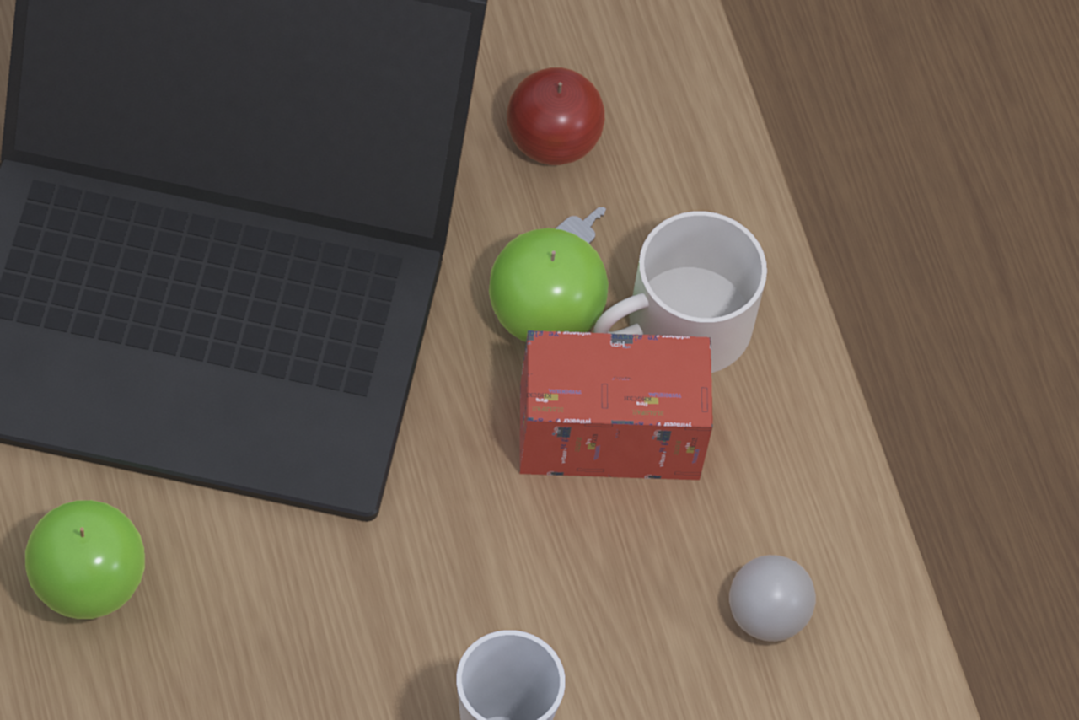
1. how far between the box located at 615,405 and the ball located at 772,598
Report lengths in feet.
0.5 feet
2. how far between the laptop located at 228,234 and the mug located at 696,285
Report lengths in feet.
1.1 feet
3. how far between the surface at 1074,594 and the surface at 938,676
Report lengths in feet.
3.5 feet
4. how far between the surface at 719,547 and the surface at 695,31
Report lengths in feet.
1.4 feet
5. how far between the surface at 205,188 and the surface at 287,275
Report lengths in feet.
0.3 feet
